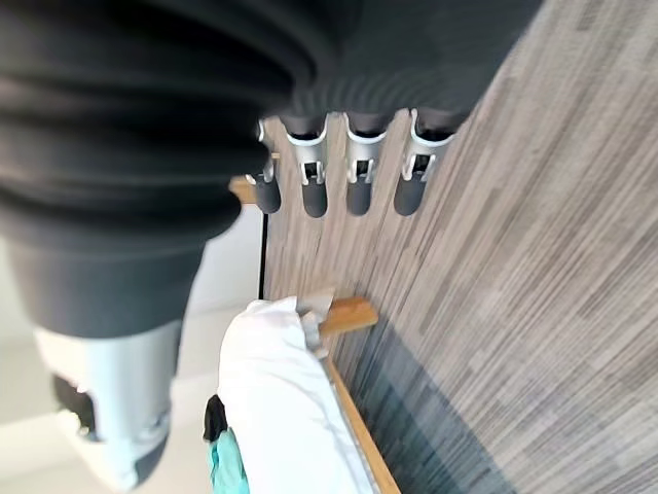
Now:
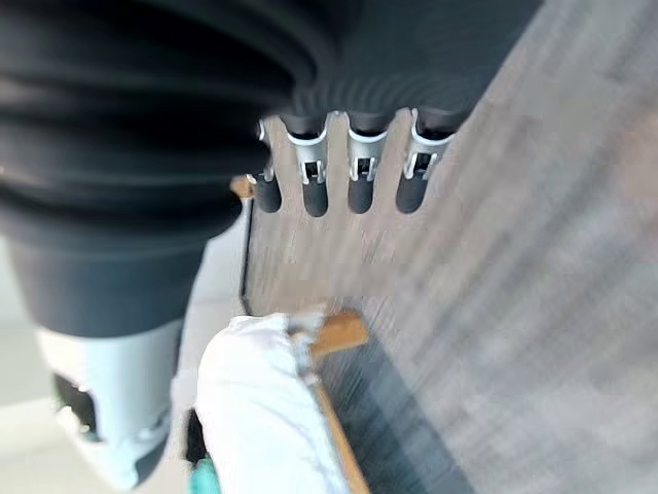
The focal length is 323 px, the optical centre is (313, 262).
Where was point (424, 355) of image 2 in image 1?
[429, 324]
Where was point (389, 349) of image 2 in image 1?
[397, 325]
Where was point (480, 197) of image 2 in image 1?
[465, 161]
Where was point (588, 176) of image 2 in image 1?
[556, 124]
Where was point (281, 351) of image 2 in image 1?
[293, 329]
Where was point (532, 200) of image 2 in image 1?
[510, 155]
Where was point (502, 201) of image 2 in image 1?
[484, 161]
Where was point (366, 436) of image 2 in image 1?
[381, 418]
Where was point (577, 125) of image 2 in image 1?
[541, 80]
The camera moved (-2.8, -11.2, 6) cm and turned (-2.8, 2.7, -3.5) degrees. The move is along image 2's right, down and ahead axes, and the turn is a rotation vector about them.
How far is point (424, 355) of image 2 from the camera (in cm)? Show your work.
Same point in image 1: (429, 324)
Lens distortion: small
Corrected for the turn = (429, 324) rotated by (2.8, -2.7, 3.5) degrees = (408, 313)
Parallax in y = 313 - 355 = -42 px
Pixels from centre = 313 - 262 = 51 px
Depth = (focal length * move down - pixels from centre * move ahead) / parallax = (323 * (-11.2) - 51 * 6) / (-42) = (-3617.6 - 306) / (-42) = -3923.6 / (-42) = 93.4 cm
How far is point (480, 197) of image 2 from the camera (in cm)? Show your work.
Same point in image 1: (465, 161)
Lens distortion: small
Corrected for the turn = (465, 161) rotated by (2.8, -2.7, 3.5) degrees = (455, 155)
Parallax in y = 155 - 197 = -42 px
Pixels from centre = 155 - 262 = -107 px
Depth = (focal length * move down - pixels from centre * move ahead) / parallax = (323 * (-11.2) - (-107) * 6) / (-42) = (-3617.6 - (-642)) / (-42) = -2975.6 / (-42) = 70.8 cm
